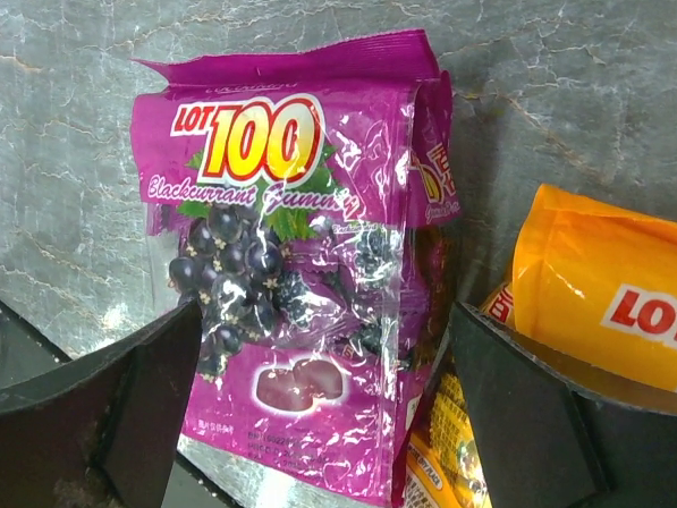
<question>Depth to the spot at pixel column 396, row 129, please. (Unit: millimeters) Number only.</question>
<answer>133</answer>
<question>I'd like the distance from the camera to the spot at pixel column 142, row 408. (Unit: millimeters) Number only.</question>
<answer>102</answer>
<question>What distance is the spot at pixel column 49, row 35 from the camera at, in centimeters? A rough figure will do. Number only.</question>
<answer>28</answer>
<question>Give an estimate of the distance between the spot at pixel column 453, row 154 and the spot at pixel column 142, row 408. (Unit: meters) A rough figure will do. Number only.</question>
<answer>0.14</answer>
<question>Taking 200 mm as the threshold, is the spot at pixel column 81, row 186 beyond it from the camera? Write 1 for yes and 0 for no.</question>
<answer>1</answer>
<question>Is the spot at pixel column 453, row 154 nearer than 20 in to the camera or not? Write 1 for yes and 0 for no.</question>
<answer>1</answer>
